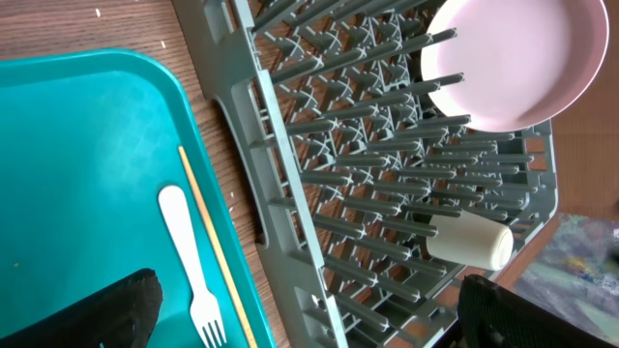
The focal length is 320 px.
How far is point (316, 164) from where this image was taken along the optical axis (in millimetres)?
359

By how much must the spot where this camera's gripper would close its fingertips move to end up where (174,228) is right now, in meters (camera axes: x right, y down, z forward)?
(-0.119, 0.014, 0.183)

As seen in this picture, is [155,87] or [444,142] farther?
[444,142]

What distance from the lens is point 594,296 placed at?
801mm

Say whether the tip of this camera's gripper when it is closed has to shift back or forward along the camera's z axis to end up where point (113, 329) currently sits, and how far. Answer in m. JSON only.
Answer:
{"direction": "back", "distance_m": 0.020}

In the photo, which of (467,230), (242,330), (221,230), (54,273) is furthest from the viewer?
(467,230)

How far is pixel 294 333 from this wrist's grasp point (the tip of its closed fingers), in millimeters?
285

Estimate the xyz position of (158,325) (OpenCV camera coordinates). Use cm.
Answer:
(-13.5, 13.4, 27.8)

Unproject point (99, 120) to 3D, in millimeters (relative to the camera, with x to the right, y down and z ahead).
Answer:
(-169, -44, 249)

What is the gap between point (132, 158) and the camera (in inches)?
10.34

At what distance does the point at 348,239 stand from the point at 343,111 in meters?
0.164

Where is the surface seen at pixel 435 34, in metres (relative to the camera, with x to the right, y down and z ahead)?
(0.148, -0.166, 0.367)

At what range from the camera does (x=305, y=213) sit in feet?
0.798

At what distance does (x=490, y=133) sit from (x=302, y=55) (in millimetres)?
298

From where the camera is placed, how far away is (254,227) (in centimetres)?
33.3

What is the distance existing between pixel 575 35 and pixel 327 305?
1.333 feet

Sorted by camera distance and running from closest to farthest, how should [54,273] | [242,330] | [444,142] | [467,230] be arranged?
1. [54,273]
2. [242,330]
3. [467,230]
4. [444,142]

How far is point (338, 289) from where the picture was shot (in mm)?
380

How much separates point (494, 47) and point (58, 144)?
47.2 centimetres

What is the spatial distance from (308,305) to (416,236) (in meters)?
0.217

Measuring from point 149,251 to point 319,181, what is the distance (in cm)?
16.4

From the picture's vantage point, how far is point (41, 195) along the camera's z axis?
230mm

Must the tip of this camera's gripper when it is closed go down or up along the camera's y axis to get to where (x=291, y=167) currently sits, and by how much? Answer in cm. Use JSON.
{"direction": "up", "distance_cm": 3.9}

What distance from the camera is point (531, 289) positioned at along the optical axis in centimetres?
92.2

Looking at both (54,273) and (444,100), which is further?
(444,100)

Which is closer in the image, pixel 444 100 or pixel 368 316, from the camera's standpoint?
pixel 368 316

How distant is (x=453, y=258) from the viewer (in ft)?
1.349
